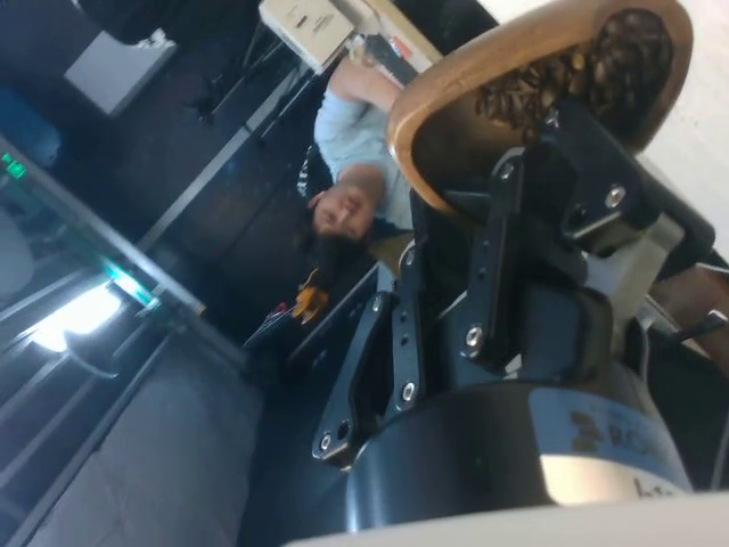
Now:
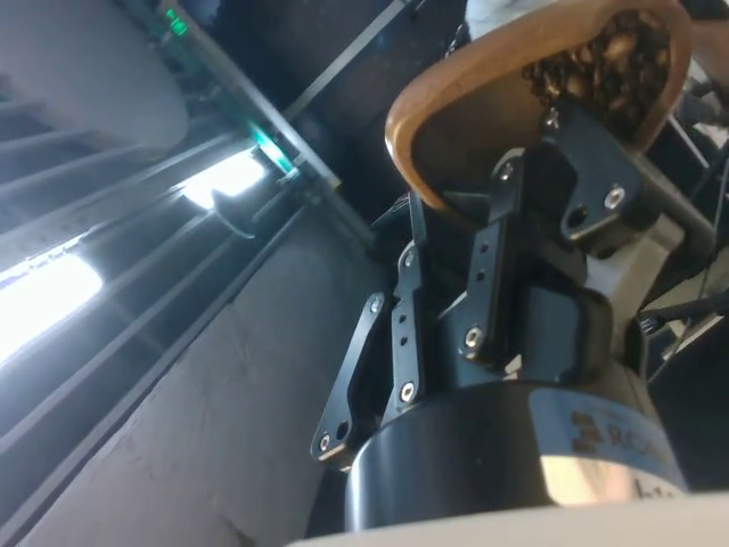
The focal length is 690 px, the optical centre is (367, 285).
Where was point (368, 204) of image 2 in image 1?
[236, 326]
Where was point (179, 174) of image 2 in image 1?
[27, 319]
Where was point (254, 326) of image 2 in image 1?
[126, 472]
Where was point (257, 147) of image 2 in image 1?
[112, 282]
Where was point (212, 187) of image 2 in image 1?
[64, 329]
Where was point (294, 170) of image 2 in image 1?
[154, 300]
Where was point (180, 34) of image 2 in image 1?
[18, 177]
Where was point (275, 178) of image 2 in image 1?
[133, 311]
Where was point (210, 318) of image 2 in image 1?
[75, 471]
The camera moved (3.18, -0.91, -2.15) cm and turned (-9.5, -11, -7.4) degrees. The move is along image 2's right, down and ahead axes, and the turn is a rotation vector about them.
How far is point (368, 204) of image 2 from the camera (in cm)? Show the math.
In image 1: (236, 326)
Lens distortion: small
Without the rotation = (236, 326) rotated by (9.5, 11, 7.4) degrees = (373, 203)
Shift in x = 373 − 368 = 5 px, too small to triangulate
Depth by eye ≈ 481.9 cm
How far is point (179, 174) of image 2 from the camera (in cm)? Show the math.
In image 1: (27, 319)
Lens distortion: small
Without the rotation = (27, 319) rotated by (9.5, 11, 7.4) degrees = (182, 172)
Shift in x = 182 − 179 = 3 px, too small to triangulate
Depth by eye ≈ 340.9 cm
